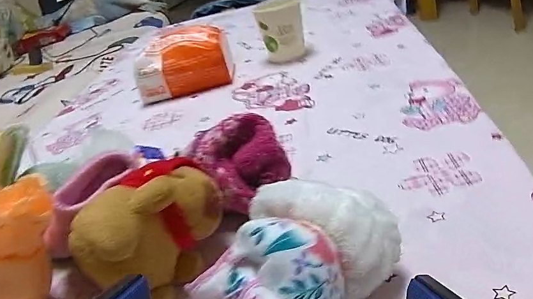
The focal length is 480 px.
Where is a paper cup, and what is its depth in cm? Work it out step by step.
Position in the image: (280, 29)
Edge pixels: (261, 35), (303, 25)
Size in pixels = √((303 − 261)² + (35 − 25)²) = 43 px
True size ≈ 4.6 cm
Depth = focal length × true size / size in pixels = 480 × 4.6 / 43 = 51.3 cm
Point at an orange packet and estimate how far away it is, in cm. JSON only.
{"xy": [186, 64], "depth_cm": 46.4}
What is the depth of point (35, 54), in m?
1.310
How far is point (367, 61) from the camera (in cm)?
41.9
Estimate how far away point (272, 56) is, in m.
0.494
